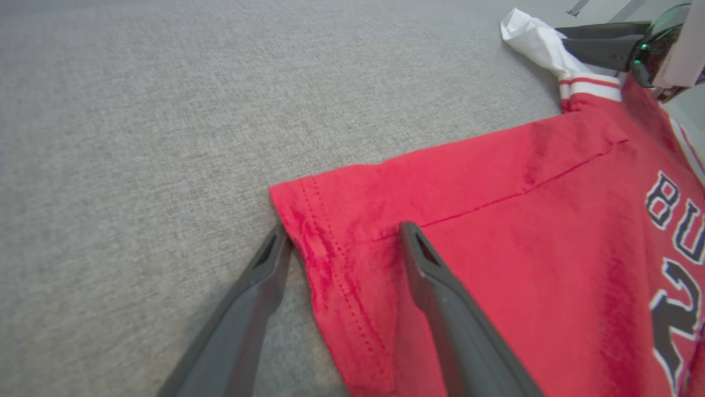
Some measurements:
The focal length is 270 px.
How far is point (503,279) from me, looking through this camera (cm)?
11.3 cm

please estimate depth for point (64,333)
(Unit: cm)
6.9 cm

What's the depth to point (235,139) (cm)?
11.5 cm

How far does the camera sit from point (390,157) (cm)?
13.7 cm

